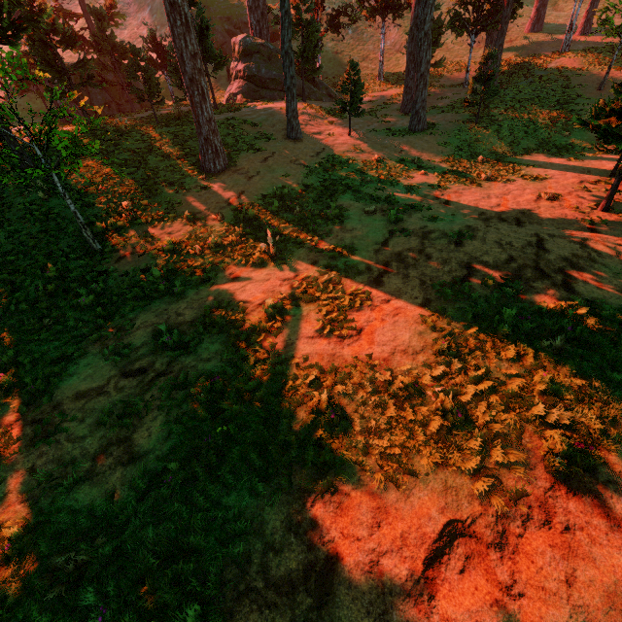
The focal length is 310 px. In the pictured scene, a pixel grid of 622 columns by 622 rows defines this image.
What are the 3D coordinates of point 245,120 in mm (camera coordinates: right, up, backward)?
(-3797, 10997, -18000)

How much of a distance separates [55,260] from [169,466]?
359 inches

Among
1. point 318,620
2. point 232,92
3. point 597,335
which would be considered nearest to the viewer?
point 318,620

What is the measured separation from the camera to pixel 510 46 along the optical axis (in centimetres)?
2919

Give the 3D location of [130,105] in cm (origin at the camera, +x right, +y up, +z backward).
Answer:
(-1410, 1608, -2433)

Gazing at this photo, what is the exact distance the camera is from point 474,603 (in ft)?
11.1

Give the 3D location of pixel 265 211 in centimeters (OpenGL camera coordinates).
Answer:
(-180, 396, -1237)

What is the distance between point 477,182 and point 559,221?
4671 mm

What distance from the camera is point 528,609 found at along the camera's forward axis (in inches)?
130

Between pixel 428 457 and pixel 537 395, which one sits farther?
pixel 537 395

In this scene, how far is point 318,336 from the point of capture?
22.6 ft

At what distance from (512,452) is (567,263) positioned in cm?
598

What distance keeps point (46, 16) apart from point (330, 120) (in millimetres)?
14883

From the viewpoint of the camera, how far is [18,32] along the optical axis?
38.0ft

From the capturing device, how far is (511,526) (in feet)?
12.7

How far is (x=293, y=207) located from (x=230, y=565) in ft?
36.6

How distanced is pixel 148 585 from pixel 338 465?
2768 millimetres

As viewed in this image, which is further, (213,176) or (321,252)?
(213,176)

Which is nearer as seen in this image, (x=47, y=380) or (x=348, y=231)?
(x=47, y=380)

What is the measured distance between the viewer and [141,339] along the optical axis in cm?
767

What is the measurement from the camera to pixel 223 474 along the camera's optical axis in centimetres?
473

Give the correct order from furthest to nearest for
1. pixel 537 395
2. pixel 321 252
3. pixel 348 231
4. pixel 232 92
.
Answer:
pixel 232 92
pixel 348 231
pixel 321 252
pixel 537 395

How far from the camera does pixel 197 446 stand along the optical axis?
5.16 m
